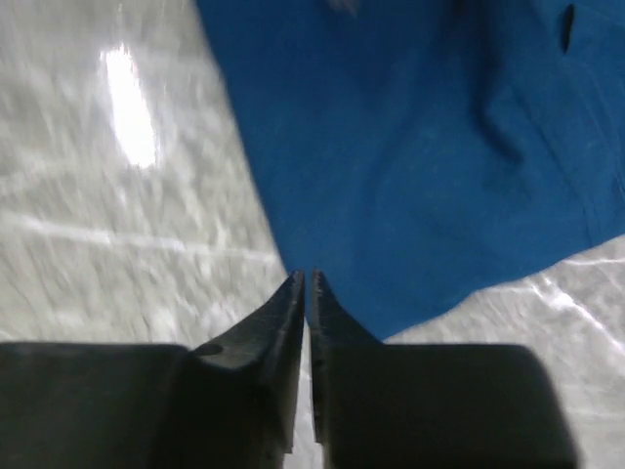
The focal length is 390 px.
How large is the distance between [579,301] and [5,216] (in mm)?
367

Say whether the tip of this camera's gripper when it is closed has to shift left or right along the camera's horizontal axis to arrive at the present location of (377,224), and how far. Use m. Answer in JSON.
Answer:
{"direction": "right", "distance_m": 0.040}

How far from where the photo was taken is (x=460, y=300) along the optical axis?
9.57 inches

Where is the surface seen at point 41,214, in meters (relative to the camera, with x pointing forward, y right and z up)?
(0.217, -0.160, 0.010)

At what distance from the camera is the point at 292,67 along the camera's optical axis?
21.4cm

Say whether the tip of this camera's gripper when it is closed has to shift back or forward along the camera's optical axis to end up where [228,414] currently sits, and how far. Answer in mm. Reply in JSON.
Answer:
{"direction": "back", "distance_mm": 101}

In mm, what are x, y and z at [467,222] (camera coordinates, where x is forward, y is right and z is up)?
(235, 90, 6)

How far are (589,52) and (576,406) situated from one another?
9.45 inches

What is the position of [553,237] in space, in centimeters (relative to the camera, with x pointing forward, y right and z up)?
(23.9, 14.6, -0.3)

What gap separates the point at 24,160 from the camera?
21.4 cm

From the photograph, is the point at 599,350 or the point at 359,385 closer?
the point at 359,385

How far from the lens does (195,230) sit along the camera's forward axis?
229 millimetres

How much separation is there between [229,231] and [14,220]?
120 millimetres

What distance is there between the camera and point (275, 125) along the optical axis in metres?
0.220

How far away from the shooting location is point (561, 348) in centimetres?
26.7

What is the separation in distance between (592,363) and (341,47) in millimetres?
274

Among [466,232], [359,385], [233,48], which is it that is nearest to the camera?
[359,385]

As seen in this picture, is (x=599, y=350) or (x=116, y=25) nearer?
(x=116, y=25)

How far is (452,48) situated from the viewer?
0.222 m

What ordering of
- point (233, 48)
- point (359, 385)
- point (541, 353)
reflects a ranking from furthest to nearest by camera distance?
point (541, 353)
point (233, 48)
point (359, 385)

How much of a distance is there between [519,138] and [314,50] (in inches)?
5.10

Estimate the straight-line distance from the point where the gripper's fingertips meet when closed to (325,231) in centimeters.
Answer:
8.5

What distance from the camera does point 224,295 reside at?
9.22 inches

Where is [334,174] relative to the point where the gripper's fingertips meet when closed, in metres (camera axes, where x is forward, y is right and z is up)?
(0.077, 0.014, 0.053)

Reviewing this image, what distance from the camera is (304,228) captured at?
23.0 centimetres

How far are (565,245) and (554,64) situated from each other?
11.1cm
